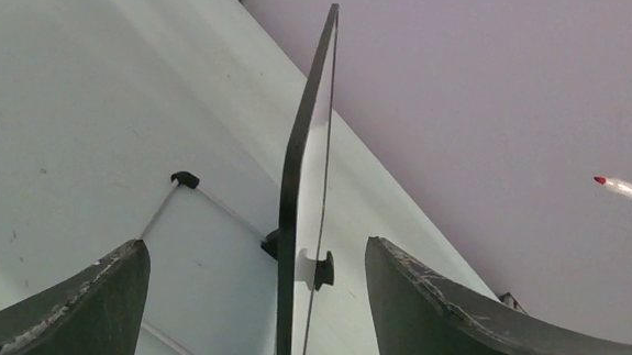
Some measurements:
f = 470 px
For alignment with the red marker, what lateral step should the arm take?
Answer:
right by 22.9 centimetres
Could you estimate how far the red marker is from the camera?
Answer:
28.6 centimetres
